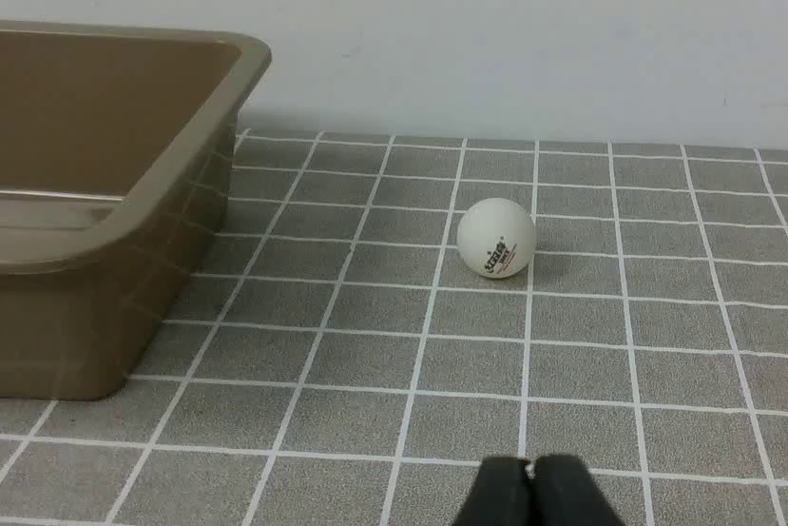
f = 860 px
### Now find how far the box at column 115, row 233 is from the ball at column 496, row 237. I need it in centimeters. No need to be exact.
~19 cm

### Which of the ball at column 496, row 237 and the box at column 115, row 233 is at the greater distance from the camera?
It would be the ball.

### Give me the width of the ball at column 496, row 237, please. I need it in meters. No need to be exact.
It measures about 0.04 m.

